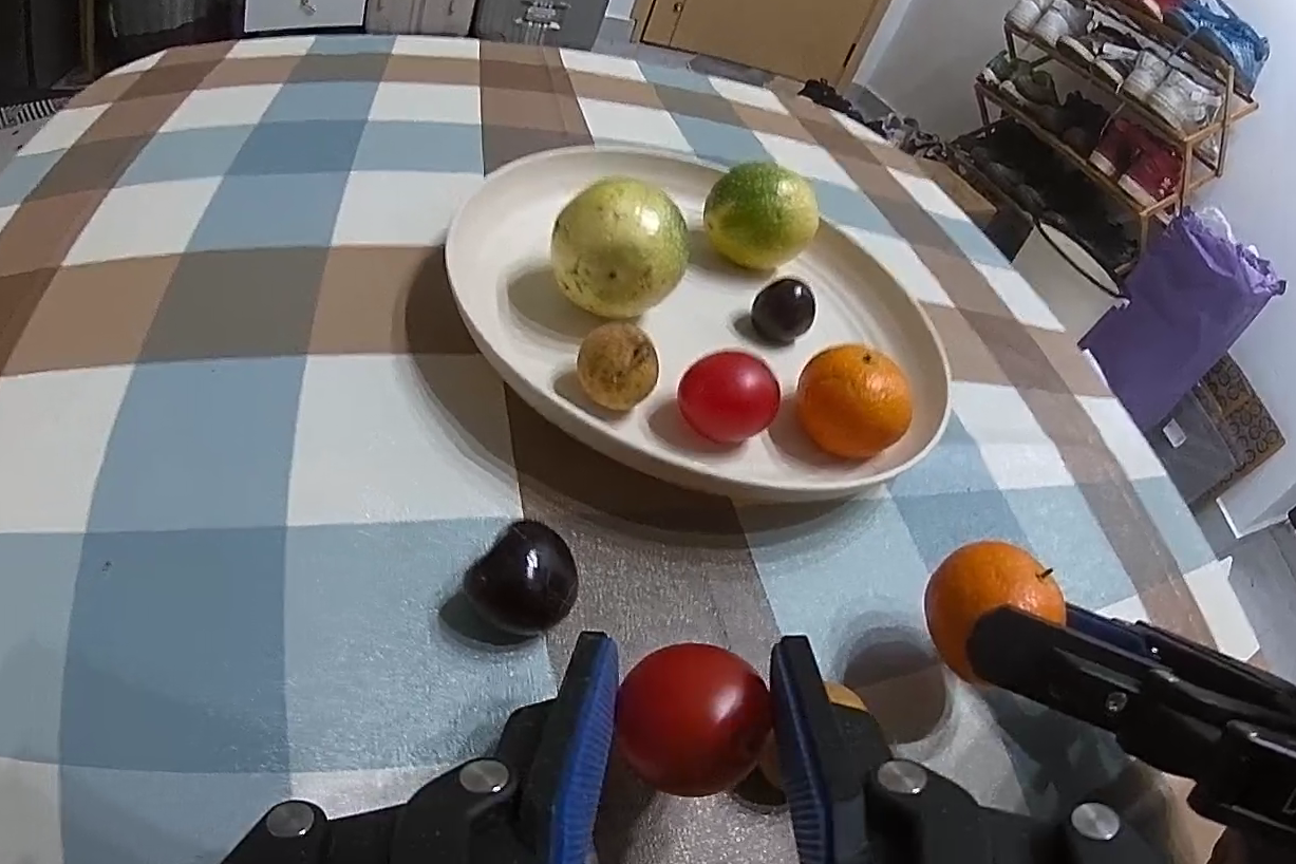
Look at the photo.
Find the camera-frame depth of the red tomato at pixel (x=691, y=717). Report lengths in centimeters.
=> Close to 11.4 cm.
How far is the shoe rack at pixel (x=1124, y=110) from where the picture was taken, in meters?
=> I'd say 1.111 m.
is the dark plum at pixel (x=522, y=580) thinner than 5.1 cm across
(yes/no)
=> Yes
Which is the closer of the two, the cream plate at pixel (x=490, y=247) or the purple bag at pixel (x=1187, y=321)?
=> the cream plate
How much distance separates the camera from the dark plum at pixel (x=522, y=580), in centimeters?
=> 14.0 cm.
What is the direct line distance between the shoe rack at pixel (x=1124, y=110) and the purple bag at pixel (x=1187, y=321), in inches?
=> Around 22.3 in, point to point.
